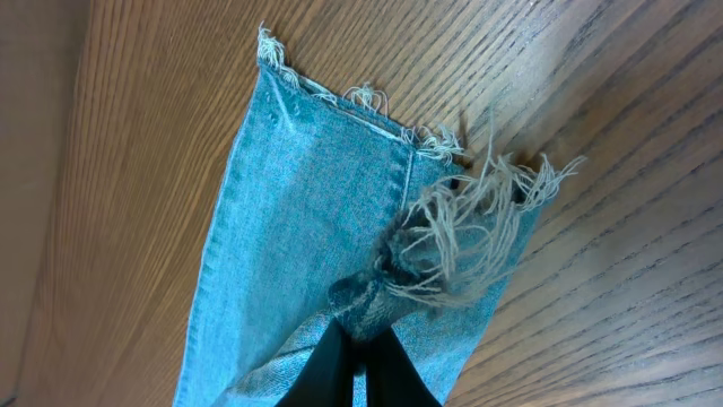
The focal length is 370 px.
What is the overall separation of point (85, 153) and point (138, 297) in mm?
143

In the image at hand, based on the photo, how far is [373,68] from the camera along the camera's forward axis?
6.76 inches

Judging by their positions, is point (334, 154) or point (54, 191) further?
point (54, 191)

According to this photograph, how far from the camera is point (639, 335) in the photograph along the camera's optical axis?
0.149m

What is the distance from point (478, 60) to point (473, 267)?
88 millimetres

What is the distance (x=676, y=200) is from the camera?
130 millimetres

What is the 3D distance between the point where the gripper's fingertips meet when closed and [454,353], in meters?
0.115

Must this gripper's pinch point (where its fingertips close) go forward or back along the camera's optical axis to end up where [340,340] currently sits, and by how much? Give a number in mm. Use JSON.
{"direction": "back", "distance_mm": 18}

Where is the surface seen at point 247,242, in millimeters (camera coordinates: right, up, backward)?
(-74, -27, -247)

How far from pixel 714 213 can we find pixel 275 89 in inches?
7.70

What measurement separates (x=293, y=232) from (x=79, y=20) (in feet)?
0.757

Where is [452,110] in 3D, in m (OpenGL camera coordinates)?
(0.041, 0.040, -0.160)

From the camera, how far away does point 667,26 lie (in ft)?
0.389

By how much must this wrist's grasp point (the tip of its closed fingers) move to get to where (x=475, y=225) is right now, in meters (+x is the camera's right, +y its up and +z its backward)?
(0.051, 0.025, -0.066)

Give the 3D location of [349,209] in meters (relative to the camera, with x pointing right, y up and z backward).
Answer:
(-0.005, -0.004, -0.197)

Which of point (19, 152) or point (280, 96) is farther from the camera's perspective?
point (19, 152)

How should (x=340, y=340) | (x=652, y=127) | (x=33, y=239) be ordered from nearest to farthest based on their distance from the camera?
(x=340, y=340) → (x=652, y=127) → (x=33, y=239)

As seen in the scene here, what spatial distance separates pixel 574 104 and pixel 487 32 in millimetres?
44

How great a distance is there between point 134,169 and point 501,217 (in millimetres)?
279

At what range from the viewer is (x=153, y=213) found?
29.9 cm

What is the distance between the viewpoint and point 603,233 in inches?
5.69

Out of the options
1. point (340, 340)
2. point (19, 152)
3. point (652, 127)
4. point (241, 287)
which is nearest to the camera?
point (340, 340)

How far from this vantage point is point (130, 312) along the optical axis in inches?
14.67

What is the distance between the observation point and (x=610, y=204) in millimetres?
141

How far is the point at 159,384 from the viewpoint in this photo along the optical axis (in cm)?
38.8

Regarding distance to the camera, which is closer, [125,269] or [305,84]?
[305,84]

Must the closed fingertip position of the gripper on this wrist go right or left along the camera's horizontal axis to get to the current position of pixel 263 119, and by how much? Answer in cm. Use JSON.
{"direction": "left", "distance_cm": 5.4}
